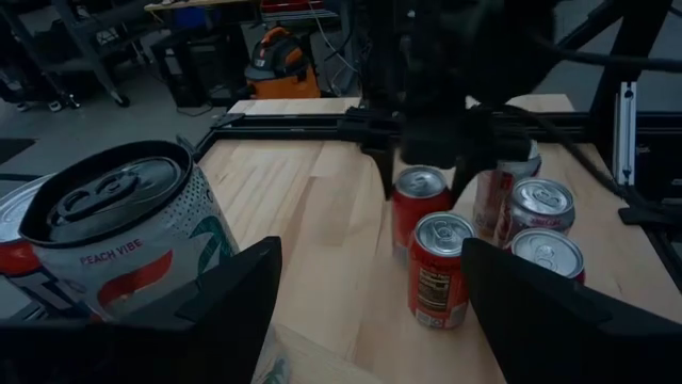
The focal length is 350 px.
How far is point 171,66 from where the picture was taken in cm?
272.1

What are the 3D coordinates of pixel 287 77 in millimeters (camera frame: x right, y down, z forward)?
(-339, -711, 2084)

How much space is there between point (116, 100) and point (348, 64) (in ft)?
7.046

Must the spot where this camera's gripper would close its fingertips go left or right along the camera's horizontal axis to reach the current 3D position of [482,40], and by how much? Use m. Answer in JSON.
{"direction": "right", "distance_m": 0.077}

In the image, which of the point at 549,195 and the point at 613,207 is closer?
the point at 549,195

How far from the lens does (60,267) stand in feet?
0.326

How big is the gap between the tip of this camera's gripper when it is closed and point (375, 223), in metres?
0.395

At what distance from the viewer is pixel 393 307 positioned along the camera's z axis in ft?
1.306

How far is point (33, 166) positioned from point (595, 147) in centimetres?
324.1

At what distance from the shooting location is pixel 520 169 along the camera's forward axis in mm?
377

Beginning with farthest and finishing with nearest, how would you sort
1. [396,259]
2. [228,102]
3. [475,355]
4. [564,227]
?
[228,102] > [396,259] > [475,355] > [564,227]

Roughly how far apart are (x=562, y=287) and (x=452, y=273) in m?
0.246

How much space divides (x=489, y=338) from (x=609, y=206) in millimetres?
498

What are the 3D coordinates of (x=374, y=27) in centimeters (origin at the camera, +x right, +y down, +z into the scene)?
(4.8, -25.7, 52.6)

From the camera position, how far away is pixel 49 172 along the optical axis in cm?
237.1

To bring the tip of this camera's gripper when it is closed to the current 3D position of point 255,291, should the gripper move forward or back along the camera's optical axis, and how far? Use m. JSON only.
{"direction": "back", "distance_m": 0.027}

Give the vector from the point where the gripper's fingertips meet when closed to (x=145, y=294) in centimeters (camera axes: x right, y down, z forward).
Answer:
(-7.6, 1.4, 0.5)

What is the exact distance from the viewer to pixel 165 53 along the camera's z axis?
2.671m

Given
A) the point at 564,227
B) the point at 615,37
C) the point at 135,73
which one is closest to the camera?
the point at 564,227

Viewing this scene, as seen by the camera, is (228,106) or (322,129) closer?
(322,129)

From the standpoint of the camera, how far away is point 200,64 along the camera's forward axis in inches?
103.84

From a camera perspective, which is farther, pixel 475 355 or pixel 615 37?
pixel 615 37

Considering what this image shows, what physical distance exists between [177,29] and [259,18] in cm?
80.7

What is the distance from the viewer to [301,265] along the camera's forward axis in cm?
46.0

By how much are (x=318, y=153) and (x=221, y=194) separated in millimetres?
191

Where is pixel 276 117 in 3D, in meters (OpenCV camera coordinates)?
(-0.146, -0.169, 0.755)

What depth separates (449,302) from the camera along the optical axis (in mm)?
334
